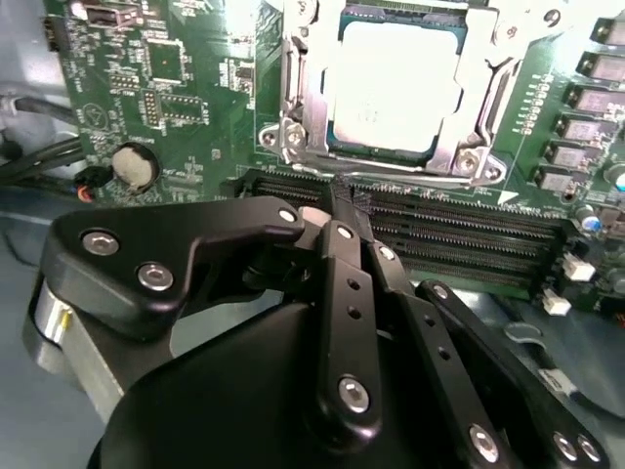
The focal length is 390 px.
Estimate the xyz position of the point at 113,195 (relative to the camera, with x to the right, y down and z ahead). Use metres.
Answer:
(-0.104, -0.019, 0.203)

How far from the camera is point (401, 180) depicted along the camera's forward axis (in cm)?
16.4

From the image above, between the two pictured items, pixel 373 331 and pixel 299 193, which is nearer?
pixel 373 331

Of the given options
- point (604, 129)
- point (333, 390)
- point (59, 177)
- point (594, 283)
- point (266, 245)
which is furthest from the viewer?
point (59, 177)

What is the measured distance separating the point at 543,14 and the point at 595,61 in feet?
0.075

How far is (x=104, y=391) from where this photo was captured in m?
0.065

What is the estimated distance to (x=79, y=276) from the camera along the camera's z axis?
0.067 meters

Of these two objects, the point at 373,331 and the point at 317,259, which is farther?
the point at 317,259

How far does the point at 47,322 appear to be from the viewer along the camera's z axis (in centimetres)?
7.3

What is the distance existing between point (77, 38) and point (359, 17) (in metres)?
0.118

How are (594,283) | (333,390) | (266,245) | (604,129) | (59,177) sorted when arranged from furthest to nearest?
(59,177)
(594,283)
(604,129)
(266,245)
(333,390)

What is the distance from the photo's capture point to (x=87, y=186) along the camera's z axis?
0.597ft

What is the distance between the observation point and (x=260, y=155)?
173 mm

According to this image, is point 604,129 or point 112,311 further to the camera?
point 604,129

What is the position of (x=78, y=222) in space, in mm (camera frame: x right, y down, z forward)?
(-45, -2, 74)

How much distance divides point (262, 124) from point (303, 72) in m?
0.031

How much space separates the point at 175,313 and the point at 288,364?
23 mm

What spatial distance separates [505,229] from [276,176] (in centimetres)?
10.3

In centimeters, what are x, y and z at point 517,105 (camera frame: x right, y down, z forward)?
(7.6, -4.7, 14.1)

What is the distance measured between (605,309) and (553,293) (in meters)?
0.038

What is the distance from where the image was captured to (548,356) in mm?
164

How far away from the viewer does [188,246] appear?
8.2 centimetres

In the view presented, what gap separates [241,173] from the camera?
0.180 m
